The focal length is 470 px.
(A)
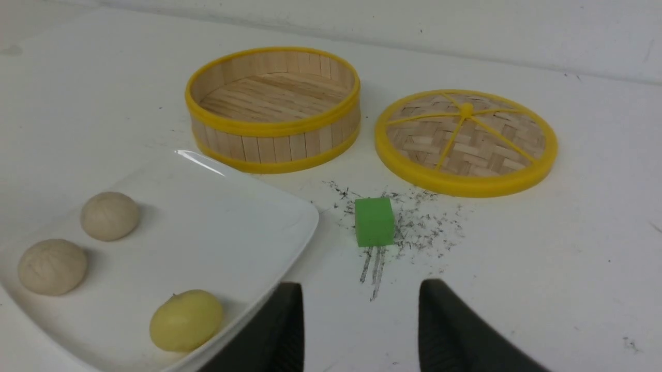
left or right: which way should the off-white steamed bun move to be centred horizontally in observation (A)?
right

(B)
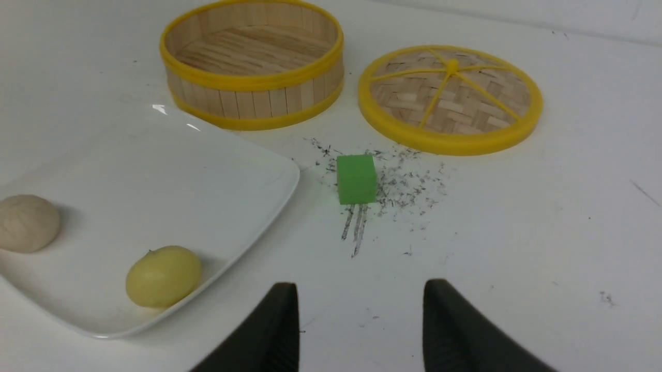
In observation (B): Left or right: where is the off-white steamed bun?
left

